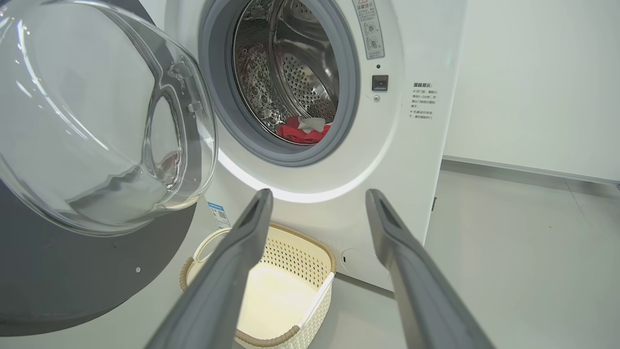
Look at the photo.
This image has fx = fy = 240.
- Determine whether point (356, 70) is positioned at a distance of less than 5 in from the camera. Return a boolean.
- False
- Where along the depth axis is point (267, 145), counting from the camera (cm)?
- 51 cm
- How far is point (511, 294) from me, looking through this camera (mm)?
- 517 mm
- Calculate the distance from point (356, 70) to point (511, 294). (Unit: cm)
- 59 cm
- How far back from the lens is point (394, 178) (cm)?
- 38 cm
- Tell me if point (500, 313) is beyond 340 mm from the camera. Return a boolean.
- True
